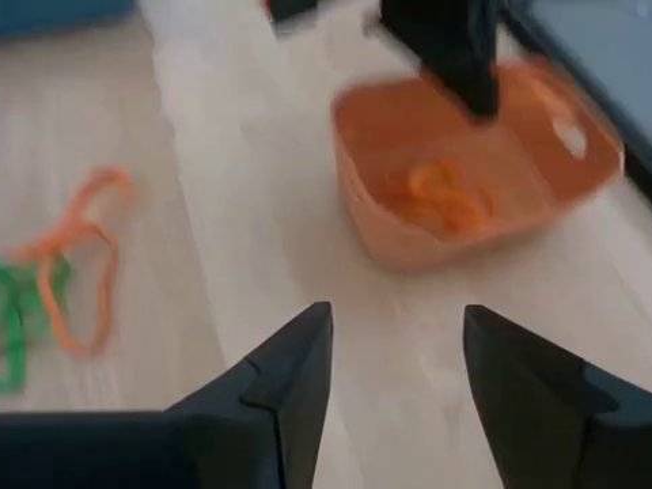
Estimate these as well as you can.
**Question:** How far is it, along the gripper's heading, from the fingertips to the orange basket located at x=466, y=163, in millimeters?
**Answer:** 206 mm forward.

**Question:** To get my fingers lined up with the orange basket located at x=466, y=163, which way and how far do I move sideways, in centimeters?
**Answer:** For the orange basket located at x=466, y=163: 6.3 cm to the right.

